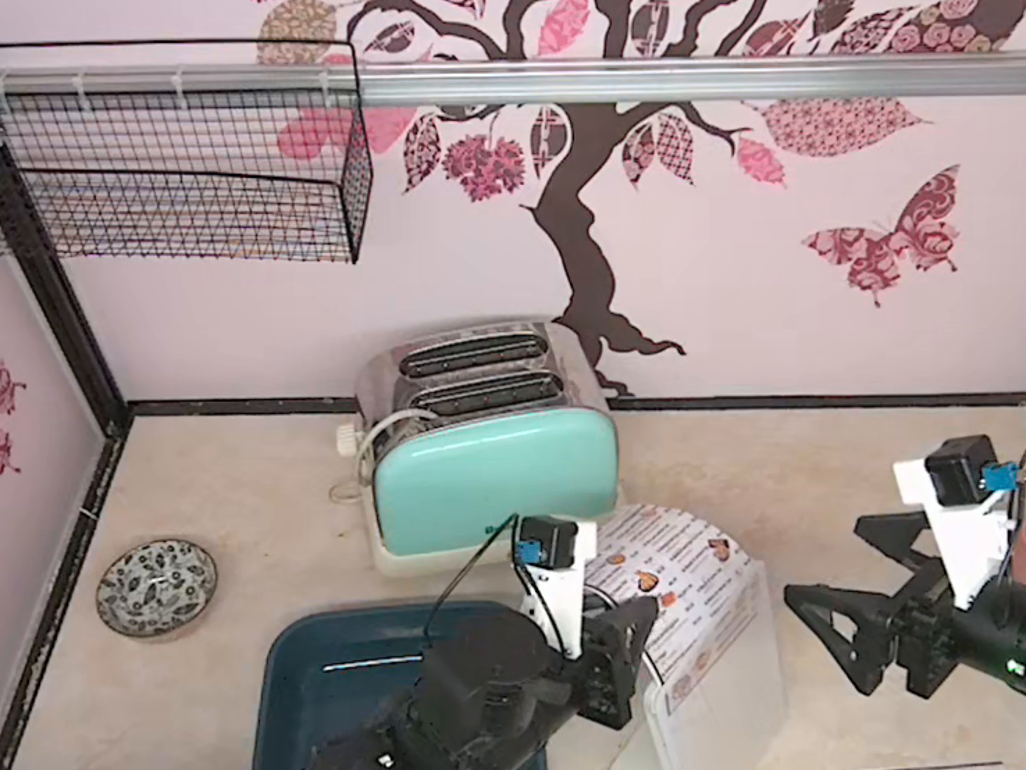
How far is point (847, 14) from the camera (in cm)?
92.7
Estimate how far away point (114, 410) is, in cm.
123.5
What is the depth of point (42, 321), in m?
1.119
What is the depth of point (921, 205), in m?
1.100
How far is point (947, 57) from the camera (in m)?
0.956
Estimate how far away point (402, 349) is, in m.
1.031
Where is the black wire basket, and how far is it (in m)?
(114, 154), 0.971 m
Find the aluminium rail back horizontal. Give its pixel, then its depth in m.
(306, 67), 0.941 m
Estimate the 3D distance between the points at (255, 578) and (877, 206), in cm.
78.4
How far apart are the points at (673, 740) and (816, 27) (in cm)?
66.1
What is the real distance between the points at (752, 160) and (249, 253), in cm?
52.1
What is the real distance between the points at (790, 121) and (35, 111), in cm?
72.5
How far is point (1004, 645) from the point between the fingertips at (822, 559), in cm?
13.2
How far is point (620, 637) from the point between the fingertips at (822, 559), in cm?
14.4
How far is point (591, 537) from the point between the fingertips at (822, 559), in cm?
15.2
